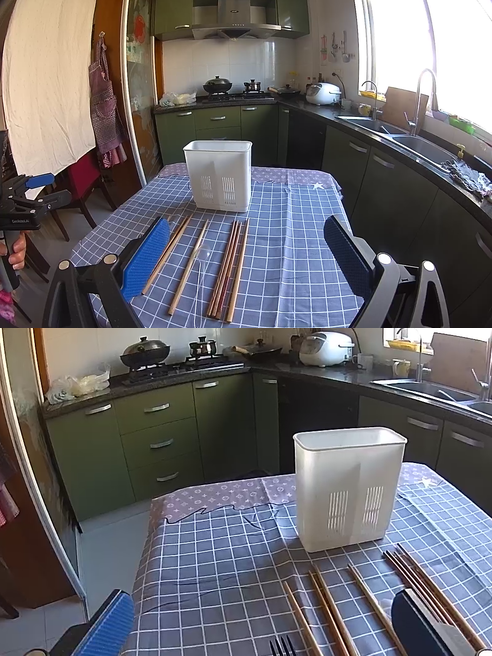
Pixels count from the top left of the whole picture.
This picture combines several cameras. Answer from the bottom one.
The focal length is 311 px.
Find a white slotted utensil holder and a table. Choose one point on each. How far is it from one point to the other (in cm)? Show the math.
White slotted utensil holder: at (348, 490), depth: about 38.3 cm
Table: at (204, 560), depth: about 43.1 cm
Offset across the image: about 21.4 cm
Depth offset = 43.1 - 38.3 = 4.8 cm
Straight-line distance = sqrt(offset across the image^2 + depth offset^2) = sqrt(21.4^2 + 4.8^2) = 21.9 cm
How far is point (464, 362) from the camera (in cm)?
111.8
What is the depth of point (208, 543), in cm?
46.6
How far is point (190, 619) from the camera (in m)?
0.340
